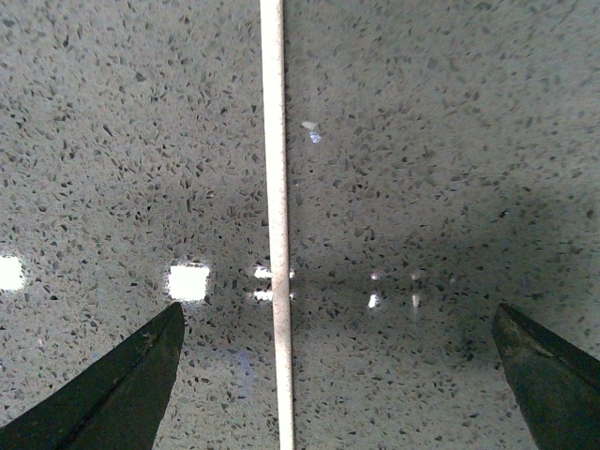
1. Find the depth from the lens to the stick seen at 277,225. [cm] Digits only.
12.1
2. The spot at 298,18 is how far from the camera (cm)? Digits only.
11.4
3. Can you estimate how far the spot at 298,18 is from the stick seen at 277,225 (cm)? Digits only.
6.4
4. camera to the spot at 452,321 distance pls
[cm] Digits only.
12.4
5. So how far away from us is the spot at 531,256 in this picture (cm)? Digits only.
12.0
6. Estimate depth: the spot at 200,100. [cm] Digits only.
11.9
